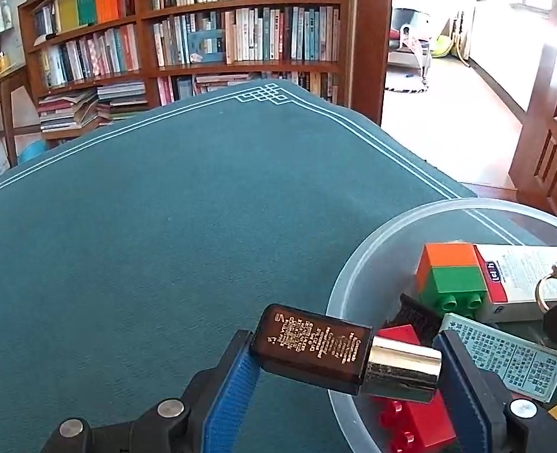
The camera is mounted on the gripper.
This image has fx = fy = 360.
Where in the image can you see the silver cap?
<404, 368>

Where in the image can you see the bookcase?
<232, 5>

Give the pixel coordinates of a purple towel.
No purple towel in this image

Point to a teal cloth, then give the depth in millimetres.
<115, 264>, 262 mm

